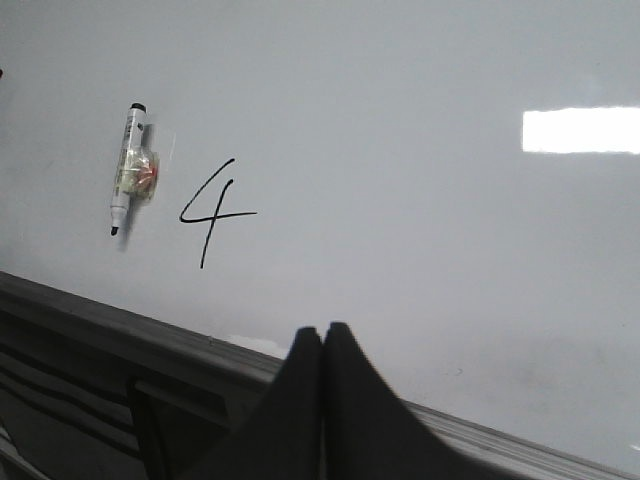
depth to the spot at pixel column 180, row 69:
49.4 centimetres
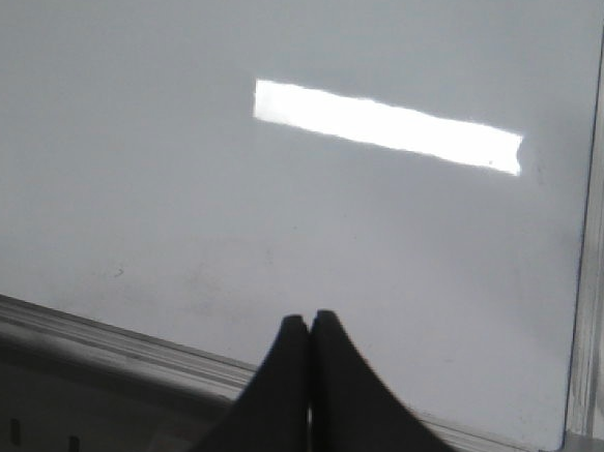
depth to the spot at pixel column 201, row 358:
24.4 centimetres
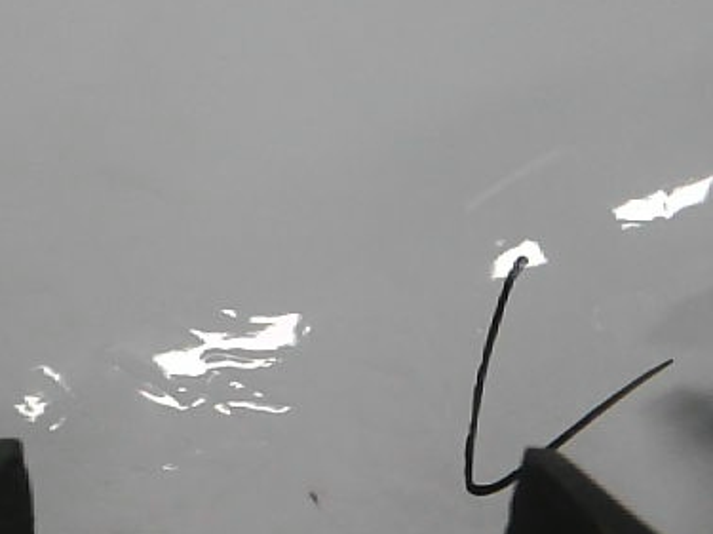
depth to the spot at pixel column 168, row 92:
22.8 centimetres
